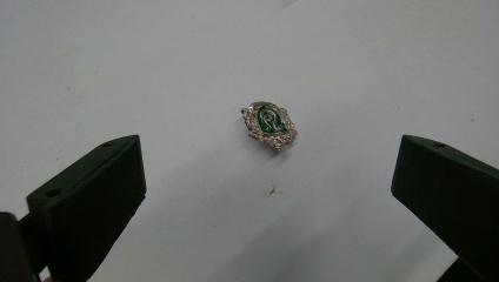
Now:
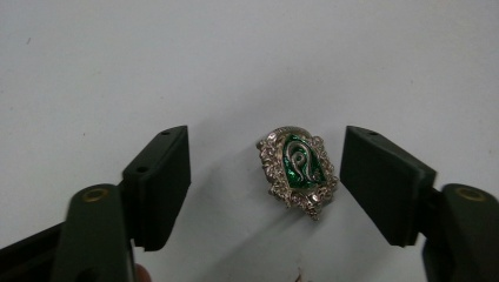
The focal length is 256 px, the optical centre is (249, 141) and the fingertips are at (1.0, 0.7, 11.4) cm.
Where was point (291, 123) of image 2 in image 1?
[264, 100]
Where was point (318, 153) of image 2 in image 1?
[282, 116]
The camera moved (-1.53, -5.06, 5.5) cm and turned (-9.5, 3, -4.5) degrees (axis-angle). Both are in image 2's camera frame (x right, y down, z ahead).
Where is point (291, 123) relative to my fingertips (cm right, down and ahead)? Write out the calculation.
In image 1: (264, 100)
Lens distortion: small
Corrected for the turn = (264, 100) rotated by (9.5, -3, 4.5) degrees = (256, 56)
Disparity in y = 56 − 123 = -67 px
Pixels from centre = 56 − 141 = -85 px
Depth = (focal length × move down − pixels from centre × move ahead) ÷ disparity = (256 × (-5.06) − (-85) × 5.5) ÷ (-67) = (-1295.36 − (-467.5)) ÷ (-67) = -827.86 ÷ (-67) = 12.4 cm
Right of the camera = (x − centre x) × depth ÷ focal length = (291 − 249) × 12.4 ÷ 256 = 2.0 cm
Down from the camera = (y − centre y) × depth ÷ focal length = (123 − 141) × 12.4 ÷ 256 = -0.9 cm
Offset = (right, down, depth) − fingertips = (2.0, -0.9, 12.4) − (1.0, 0.7, 11.4) = (1.0, -1.6, 1.0) cm
Between the fingers? maybe
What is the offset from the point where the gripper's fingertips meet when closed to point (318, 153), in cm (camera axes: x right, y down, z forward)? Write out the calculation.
In image 1: (282, 116)
Lens distortion: small
Corrected for the turn = (282, 116) rotated by (9.5, -3, 4.5) degrees = (273, 75)
Disparity in y = 75 − 153 = -78 px
Pixels from centre = 75 − 141 = -66 px
Depth = (focal length × move down − pixels from centre × move ahead) ÷ disparity = (256 × (-5.06) − (-66) × 5.5) ÷ (-78) = (-1295.36 − (-363)) ÷ (-78) = -932.36 ÷ (-78) = 12.0 cm
Right of the camera = (x − centre x) × depth ÷ focal length = (318 − 249) × 12.0 ÷ 256 = 3.2 cm
Down from the camera = (y − centre y) × depth ÷ focal length = (153 − 141) × 12.0 ÷ 256 = 0.6 cm
Offset = (right, down, depth) − fingertips = (3.2, 0.6, 12.0) − (1.0, 0.7, 11.4) = (2.2, -0.1, 0.6) cm
Between the fingers? maybe
